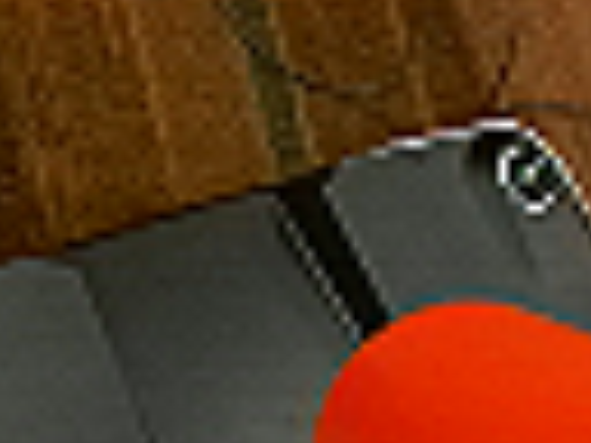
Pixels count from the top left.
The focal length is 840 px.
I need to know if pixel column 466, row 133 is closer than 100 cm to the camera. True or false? true
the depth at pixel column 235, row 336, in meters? around 0.560 m
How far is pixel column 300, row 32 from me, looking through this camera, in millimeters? around 1006 mm
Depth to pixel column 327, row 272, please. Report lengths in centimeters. around 60.7 cm
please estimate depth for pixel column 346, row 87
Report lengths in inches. around 40.0 in
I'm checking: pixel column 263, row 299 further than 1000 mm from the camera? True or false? false
